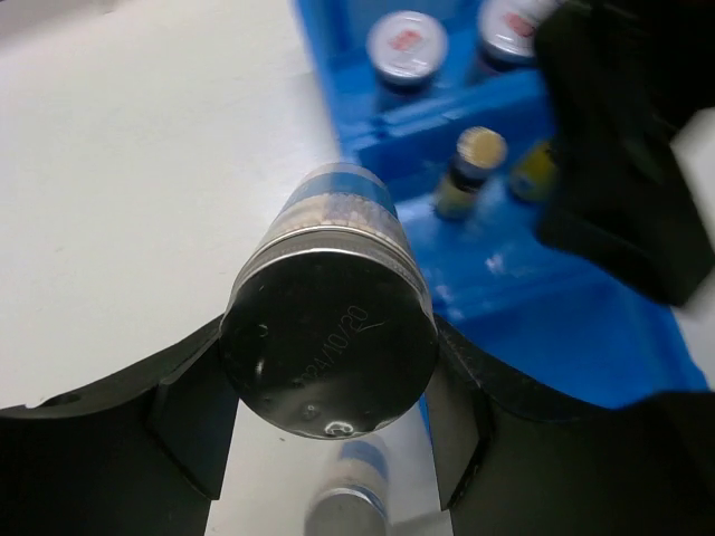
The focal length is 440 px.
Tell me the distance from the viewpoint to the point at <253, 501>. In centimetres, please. About 44.3 cm from the camera.
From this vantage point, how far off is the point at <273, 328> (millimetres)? Estimated at 108 mm.
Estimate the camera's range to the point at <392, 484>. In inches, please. Its depth is about 16.9 in.
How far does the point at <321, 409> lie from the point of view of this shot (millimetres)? Approximately 119 mm.
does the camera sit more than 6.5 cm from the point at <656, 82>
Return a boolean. true
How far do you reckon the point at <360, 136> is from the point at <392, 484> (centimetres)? Estimated: 32.9 cm.
